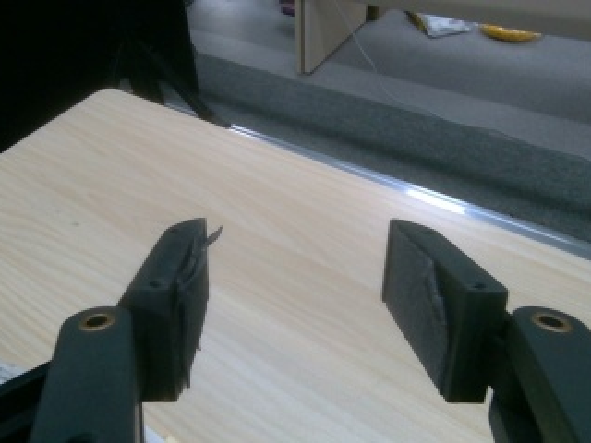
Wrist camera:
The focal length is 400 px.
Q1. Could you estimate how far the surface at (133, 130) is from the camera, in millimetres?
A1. 501 mm

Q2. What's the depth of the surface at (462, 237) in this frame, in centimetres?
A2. 38.0 cm

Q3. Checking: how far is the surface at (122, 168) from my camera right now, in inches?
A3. 17.8 in

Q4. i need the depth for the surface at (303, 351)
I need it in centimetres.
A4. 31.1 cm

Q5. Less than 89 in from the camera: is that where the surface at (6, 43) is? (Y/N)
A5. Y

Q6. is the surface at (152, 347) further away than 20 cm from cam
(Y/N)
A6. N

